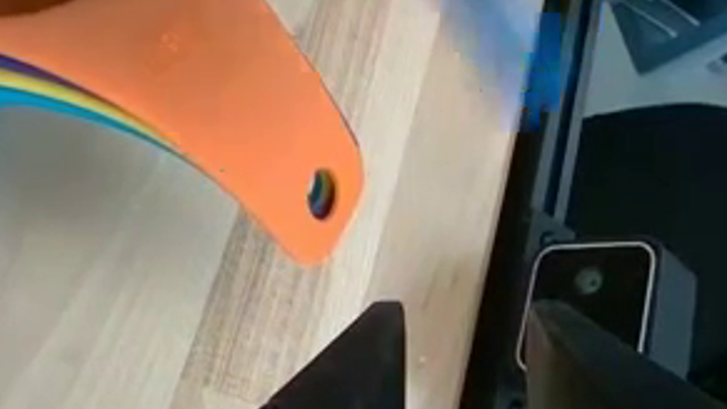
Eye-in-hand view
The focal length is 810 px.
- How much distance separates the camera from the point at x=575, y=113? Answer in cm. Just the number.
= 31.4
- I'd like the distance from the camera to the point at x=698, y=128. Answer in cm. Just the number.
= 59.2
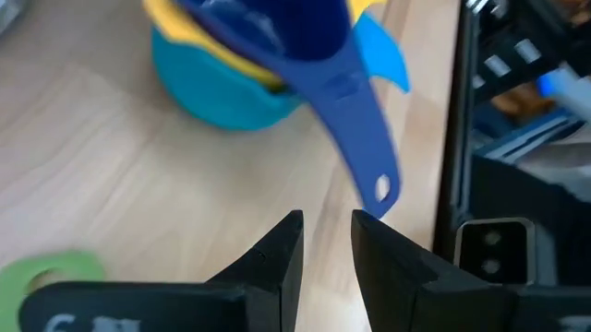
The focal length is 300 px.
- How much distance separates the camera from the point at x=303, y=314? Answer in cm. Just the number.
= 15.2
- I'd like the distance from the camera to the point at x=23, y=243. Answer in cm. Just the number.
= 10.8
